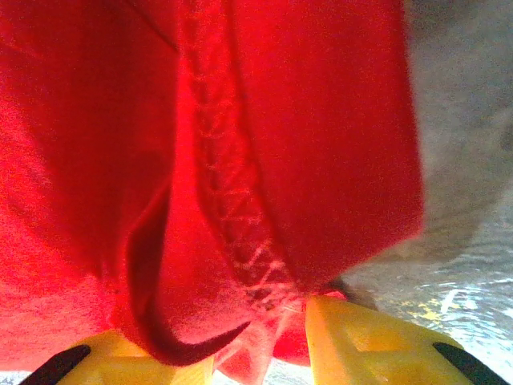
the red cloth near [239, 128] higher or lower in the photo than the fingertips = Higher
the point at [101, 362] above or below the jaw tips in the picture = Below
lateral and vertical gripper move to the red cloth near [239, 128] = Left 0.4 cm / up 6.0 cm
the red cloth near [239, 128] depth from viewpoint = 4.7 cm
